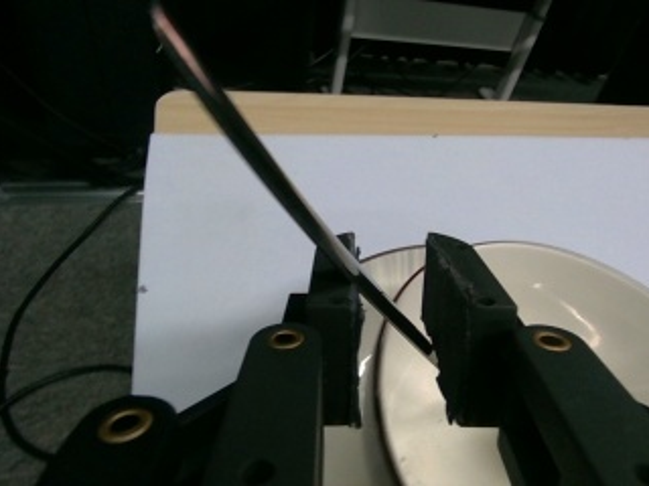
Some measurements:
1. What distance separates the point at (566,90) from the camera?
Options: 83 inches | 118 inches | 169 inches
83 inches
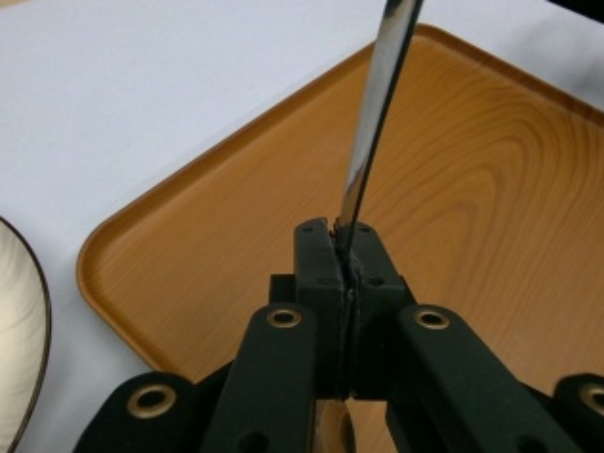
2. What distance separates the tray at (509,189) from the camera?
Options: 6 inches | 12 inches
12 inches
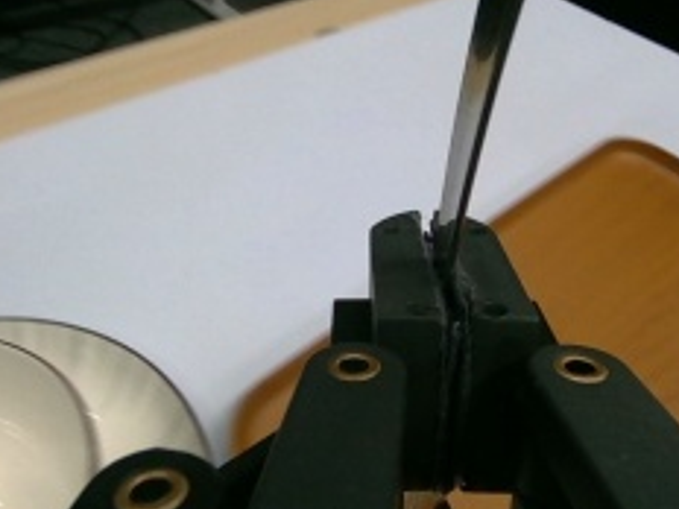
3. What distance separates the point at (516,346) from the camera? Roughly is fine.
3 inches
